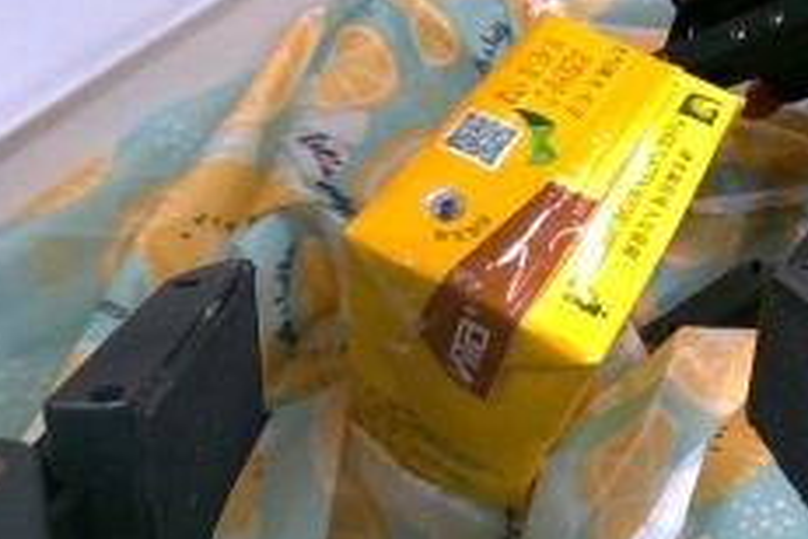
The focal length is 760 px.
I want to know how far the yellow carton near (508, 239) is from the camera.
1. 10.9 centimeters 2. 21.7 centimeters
1

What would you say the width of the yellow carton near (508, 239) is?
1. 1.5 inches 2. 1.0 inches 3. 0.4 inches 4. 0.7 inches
1

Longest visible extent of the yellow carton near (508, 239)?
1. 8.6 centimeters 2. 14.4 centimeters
1

